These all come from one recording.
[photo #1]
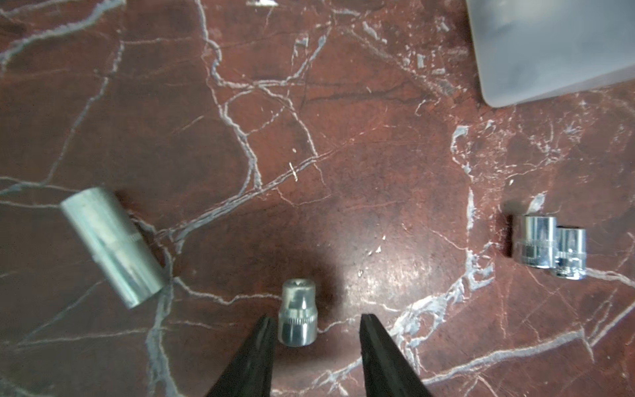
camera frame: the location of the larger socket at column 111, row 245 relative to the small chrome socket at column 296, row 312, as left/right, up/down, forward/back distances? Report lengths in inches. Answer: Left: 2.9 inches, up: 1.2 inches and back: 0.4 inches
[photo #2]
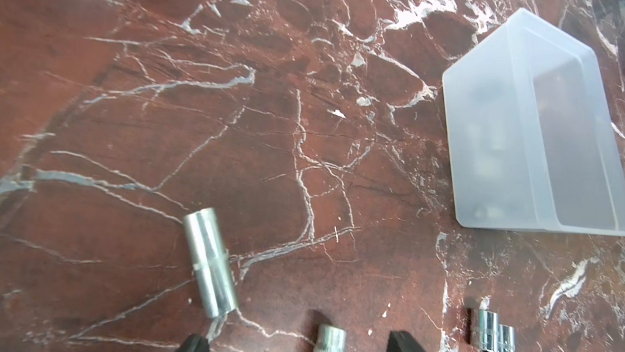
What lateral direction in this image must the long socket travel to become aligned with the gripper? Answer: Right
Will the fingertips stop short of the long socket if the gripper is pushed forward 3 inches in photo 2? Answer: No
